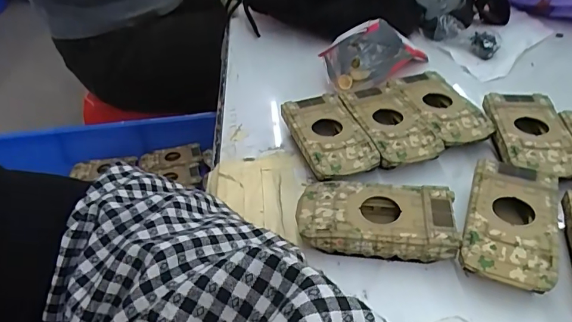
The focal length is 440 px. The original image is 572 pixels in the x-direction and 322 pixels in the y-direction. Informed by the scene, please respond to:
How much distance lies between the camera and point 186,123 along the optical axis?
0.685 meters

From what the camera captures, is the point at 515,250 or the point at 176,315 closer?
the point at 176,315

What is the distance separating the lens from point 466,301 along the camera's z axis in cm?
25.1

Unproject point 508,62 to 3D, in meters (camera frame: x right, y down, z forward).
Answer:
(0.228, -0.101, 0.448)

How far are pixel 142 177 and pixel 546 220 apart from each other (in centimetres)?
24.5

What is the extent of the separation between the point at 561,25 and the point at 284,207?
0.445 metres

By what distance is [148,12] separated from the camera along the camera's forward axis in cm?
82.4

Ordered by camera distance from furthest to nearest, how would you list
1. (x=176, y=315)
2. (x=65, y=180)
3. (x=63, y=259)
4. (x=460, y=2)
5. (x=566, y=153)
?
(x=460, y=2) → (x=566, y=153) → (x=65, y=180) → (x=63, y=259) → (x=176, y=315)

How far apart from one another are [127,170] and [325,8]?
1.038 ft

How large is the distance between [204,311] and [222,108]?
0.927 feet

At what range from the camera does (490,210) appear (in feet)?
0.892

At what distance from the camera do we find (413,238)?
257 mm

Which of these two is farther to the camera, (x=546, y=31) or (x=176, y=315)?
(x=546, y=31)

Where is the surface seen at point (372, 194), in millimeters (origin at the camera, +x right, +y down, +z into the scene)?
(57, 22, 288)

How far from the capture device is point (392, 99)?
14.64 inches

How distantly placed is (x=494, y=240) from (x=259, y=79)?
31.9 cm

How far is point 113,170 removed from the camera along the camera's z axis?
0.269 m

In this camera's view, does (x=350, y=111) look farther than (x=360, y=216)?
Yes

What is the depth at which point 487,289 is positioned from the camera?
25.6cm

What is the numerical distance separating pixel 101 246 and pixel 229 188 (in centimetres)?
12.7

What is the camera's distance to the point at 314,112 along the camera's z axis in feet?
1.193

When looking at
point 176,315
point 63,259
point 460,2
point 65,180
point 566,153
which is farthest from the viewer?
point 460,2

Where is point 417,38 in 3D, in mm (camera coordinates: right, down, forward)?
(161, -150, 537)
